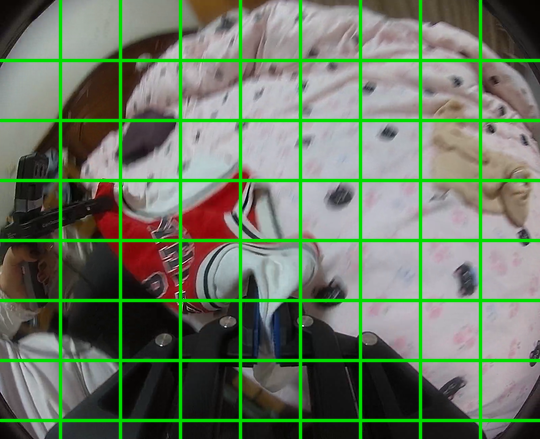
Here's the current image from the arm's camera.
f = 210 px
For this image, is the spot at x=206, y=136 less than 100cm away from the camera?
yes
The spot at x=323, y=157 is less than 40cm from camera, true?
yes
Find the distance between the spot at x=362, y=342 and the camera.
6.2cm
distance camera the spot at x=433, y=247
16.9cm
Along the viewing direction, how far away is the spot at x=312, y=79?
40.3cm
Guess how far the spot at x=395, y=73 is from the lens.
28.4cm
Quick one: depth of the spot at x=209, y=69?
57.1cm
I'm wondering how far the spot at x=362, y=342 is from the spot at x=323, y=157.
27.6cm
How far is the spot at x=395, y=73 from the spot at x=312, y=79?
20.3cm
